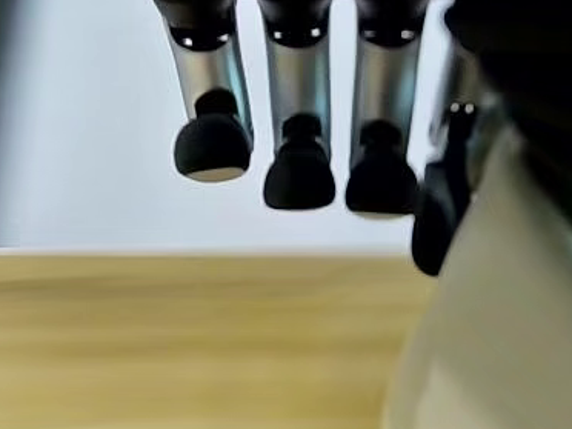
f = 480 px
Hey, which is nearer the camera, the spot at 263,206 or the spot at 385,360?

the spot at 385,360

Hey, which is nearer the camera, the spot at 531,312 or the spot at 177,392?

the spot at 531,312

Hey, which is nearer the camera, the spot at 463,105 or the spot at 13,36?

the spot at 463,105

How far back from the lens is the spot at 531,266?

approximately 3 in

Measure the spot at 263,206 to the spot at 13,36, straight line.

approximately 4 in

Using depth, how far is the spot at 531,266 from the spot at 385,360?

approximately 2 in

